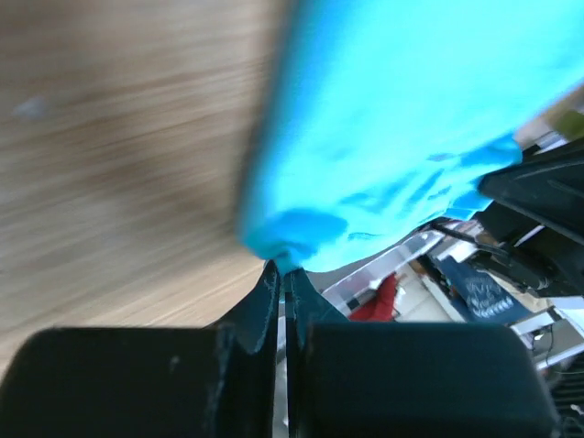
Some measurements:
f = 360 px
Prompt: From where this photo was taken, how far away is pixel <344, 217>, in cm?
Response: Somewhere near 15.9 centimetres.

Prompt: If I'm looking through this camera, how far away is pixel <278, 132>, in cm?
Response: Around 9.4 centimetres.

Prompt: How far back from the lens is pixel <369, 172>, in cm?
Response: The camera is 14.1 centimetres from pixel <369, 172>.

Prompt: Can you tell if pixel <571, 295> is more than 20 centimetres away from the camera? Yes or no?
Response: yes

